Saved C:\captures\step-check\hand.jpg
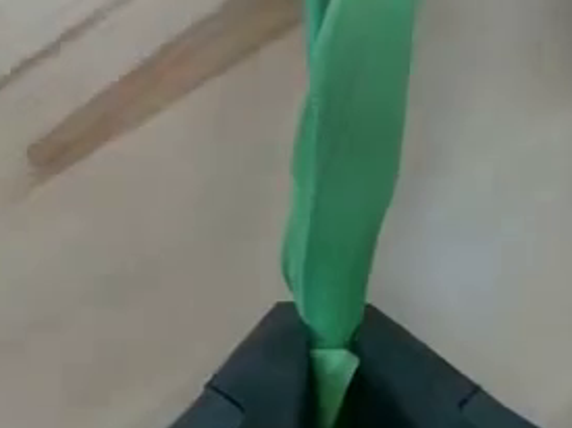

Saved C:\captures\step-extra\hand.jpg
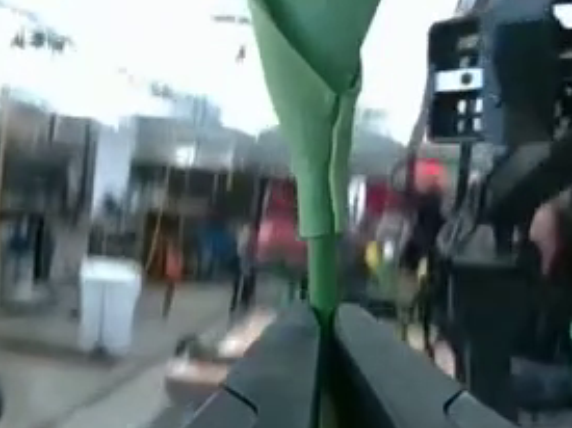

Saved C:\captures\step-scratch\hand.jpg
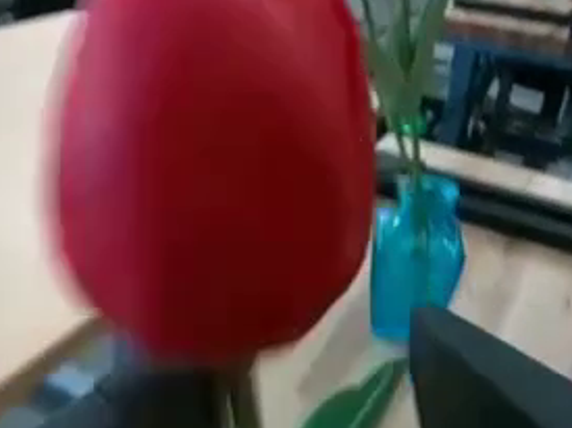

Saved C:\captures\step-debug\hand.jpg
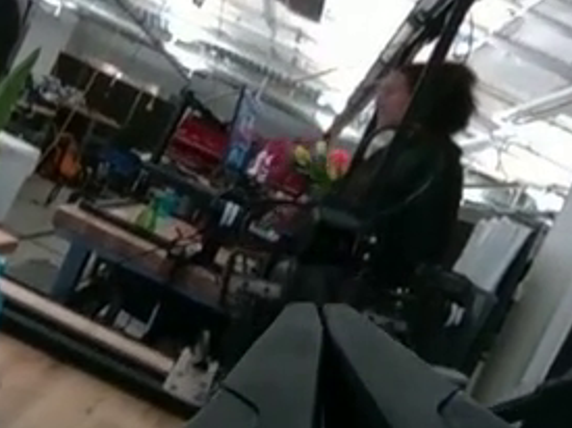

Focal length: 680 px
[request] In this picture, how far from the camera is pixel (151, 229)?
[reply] 196.6 cm
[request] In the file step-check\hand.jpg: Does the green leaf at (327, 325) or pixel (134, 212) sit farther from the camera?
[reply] pixel (134, 212)
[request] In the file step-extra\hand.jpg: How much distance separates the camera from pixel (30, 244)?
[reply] 524.0 cm
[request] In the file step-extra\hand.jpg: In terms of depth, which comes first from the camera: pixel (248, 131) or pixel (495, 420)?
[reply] pixel (495, 420)
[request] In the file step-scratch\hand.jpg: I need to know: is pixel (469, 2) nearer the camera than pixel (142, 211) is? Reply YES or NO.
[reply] NO
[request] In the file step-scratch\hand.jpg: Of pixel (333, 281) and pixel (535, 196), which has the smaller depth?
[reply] pixel (333, 281)
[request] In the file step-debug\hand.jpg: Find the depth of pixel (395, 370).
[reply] 8.1 cm
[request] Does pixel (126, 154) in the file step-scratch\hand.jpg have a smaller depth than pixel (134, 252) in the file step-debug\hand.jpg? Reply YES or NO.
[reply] YES
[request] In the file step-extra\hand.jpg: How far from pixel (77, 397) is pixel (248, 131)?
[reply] 265.2 cm
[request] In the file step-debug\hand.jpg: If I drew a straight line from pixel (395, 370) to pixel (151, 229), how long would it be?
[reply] 192.9 cm
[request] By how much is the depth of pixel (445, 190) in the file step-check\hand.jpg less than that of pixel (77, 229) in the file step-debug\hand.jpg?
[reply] 160.5 cm
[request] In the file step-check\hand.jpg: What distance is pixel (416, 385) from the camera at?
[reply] 7.6 cm
